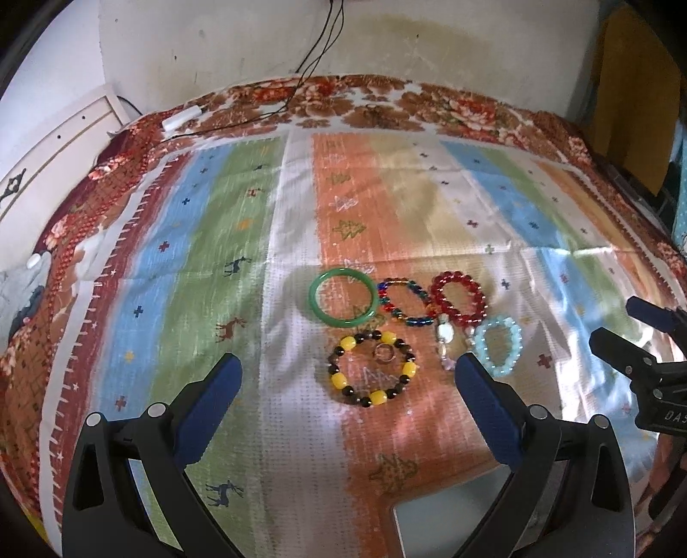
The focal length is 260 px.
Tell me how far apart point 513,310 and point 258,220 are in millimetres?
358

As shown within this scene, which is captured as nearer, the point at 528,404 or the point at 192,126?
the point at 528,404

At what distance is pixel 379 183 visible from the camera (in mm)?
420

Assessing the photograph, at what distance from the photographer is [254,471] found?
6.39 inches

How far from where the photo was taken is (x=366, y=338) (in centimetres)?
25.0

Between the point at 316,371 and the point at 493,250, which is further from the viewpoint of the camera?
the point at 493,250

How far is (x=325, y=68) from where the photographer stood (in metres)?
0.693

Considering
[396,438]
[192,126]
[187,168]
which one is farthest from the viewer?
[192,126]

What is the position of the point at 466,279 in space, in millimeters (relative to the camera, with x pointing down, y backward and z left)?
(-5, -295, -142)

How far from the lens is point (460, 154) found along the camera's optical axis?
0.535 m

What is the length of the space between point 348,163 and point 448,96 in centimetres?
60.9

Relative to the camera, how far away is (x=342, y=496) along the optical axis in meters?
0.159

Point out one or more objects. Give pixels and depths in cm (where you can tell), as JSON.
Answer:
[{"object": "striped cloth", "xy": [301, 429], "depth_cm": 19.2}, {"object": "small ring", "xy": [383, 353]}]

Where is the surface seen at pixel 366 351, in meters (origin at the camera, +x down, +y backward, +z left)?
(0.064, -0.245, -0.017)

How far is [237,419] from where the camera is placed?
19.0 cm

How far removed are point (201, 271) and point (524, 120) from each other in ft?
3.776

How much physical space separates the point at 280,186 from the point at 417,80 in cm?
76.4

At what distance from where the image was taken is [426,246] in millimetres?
332
